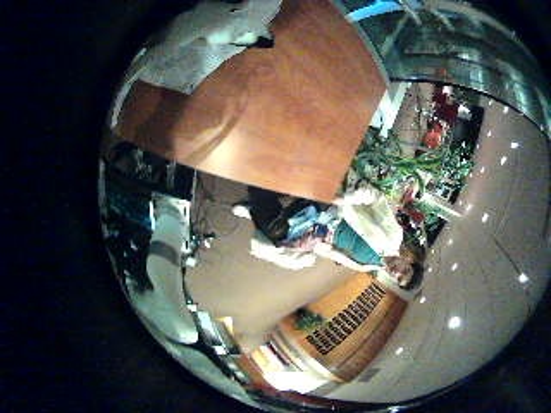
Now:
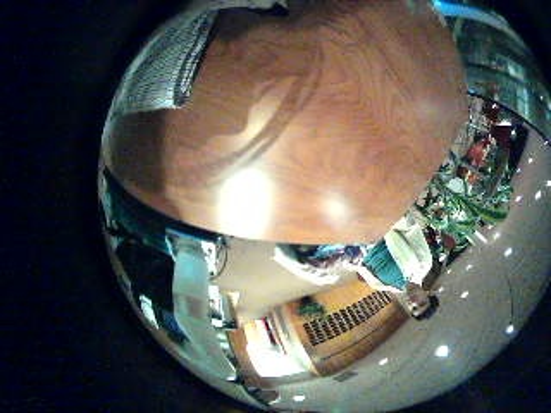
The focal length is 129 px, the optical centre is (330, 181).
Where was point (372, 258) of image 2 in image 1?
[340, 240]
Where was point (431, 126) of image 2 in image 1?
[340, 97]
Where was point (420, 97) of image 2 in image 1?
[323, 78]
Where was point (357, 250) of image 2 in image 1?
[325, 228]
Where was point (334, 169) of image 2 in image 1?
[269, 121]
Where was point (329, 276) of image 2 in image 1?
[301, 255]
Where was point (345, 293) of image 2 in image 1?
[337, 297]
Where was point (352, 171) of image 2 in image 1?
[281, 123]
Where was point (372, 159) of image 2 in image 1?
[294, 116]
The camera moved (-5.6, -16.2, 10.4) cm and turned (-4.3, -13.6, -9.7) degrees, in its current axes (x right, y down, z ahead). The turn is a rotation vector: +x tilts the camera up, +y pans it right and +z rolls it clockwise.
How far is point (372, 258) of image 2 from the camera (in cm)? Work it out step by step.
Same point in image 1: (340, 240)
Lens distortion: too large to triangulate
Depth ~ 76.3 cm
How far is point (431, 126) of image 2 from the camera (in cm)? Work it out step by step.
Same point in image 1: (340, 97)
Lens distortion: too large to triangulate
Depth ~ 21.9 cm
